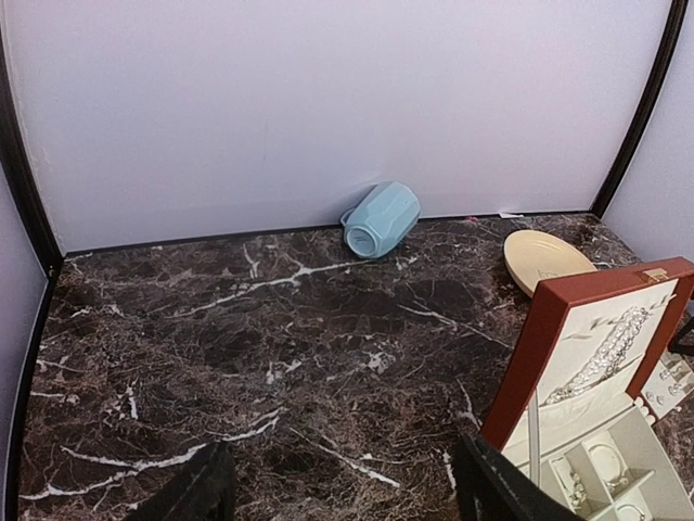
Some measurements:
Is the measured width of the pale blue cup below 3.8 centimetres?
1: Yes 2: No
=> 2
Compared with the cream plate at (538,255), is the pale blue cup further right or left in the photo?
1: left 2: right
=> 1
